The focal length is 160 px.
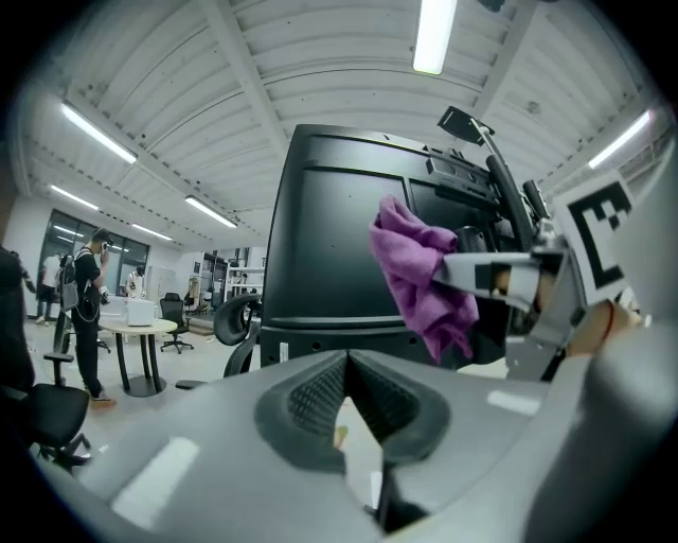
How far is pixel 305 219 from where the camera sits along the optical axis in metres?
0.283

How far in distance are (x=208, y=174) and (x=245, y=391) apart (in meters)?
2.910

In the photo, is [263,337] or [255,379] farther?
[263,337]

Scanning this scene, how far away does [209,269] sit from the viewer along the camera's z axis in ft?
13.306

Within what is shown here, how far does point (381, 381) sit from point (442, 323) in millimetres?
89

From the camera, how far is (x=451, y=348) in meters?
0.238

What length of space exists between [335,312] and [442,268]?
169 mm

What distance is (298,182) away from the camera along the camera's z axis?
30.1 cm

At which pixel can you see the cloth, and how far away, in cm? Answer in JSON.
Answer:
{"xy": [418, 277], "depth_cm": 12.9}

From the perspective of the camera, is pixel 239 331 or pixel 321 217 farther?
pixel 239 331

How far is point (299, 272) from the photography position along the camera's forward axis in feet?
0.850

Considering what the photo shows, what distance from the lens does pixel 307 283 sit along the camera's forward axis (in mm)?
256

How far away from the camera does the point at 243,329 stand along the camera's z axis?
0.475 m

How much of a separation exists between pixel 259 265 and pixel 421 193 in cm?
426.3

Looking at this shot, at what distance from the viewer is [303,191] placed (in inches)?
11.68

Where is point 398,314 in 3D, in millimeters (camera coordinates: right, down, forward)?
(97, 72, 258)

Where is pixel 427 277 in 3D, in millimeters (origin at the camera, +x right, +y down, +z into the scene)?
(72, 4, 126)

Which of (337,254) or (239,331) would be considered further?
(239,331)
